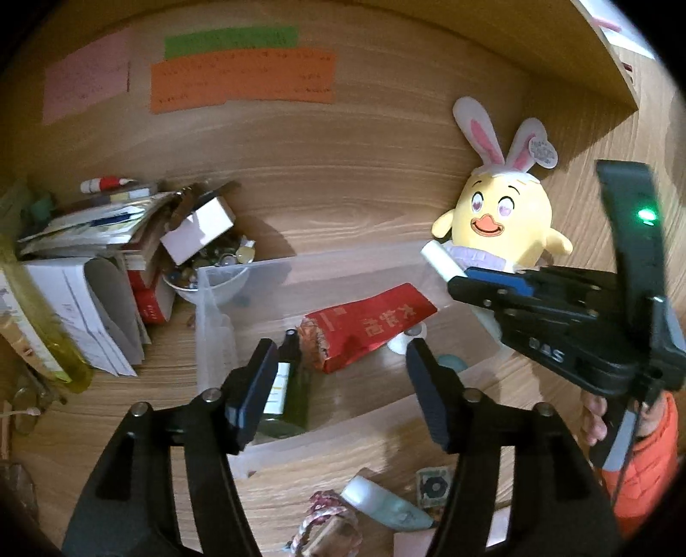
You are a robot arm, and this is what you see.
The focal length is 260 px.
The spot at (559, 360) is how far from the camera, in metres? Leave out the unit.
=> 0.081
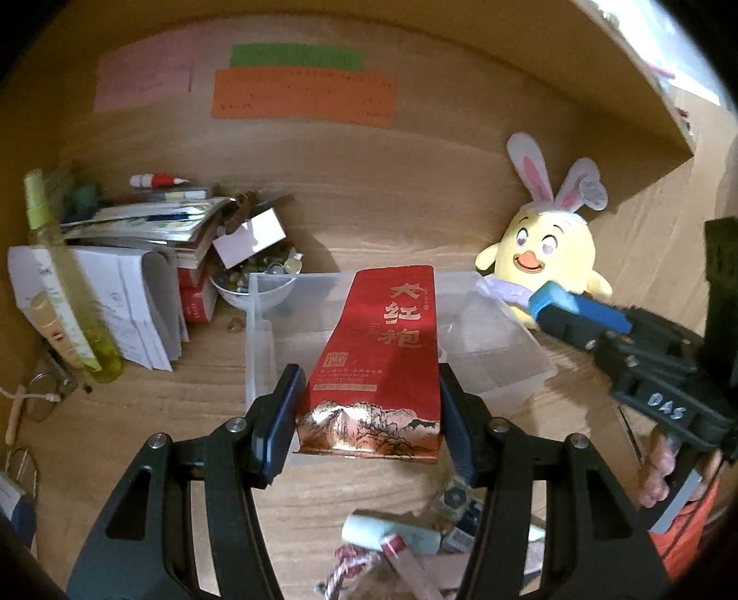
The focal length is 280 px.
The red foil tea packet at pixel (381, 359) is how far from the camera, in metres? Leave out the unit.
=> 0.118
